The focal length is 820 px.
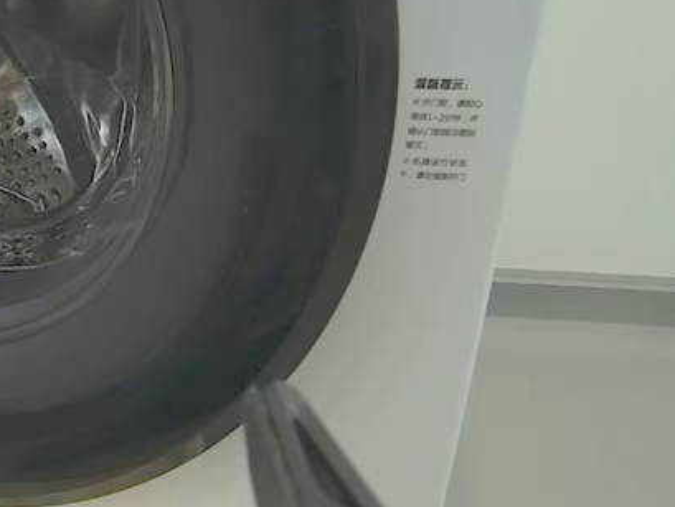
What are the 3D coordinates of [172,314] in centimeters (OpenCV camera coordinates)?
(-8.0, 3.0, 40.3)

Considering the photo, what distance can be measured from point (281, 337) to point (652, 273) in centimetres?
85.3

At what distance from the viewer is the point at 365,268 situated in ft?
1.387

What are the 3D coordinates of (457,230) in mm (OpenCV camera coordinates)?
(52, -10, 414)

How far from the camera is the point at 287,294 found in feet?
1.257

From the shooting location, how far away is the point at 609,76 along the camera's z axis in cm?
103.5

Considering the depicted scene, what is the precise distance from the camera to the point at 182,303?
0.400 metres

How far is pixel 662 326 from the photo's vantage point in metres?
1.191

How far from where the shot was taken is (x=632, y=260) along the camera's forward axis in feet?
3.737

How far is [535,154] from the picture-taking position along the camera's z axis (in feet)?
3.493

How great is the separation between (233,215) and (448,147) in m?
0.098

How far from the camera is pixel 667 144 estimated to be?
1.076 meters

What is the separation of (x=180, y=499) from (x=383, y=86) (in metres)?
0.285

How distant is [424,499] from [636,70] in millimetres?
693

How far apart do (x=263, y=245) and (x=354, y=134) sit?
66mm

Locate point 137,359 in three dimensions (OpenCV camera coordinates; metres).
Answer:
(-0.100, 0.054, 0.412)

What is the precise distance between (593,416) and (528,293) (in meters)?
0.274

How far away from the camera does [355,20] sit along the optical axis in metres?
0.330
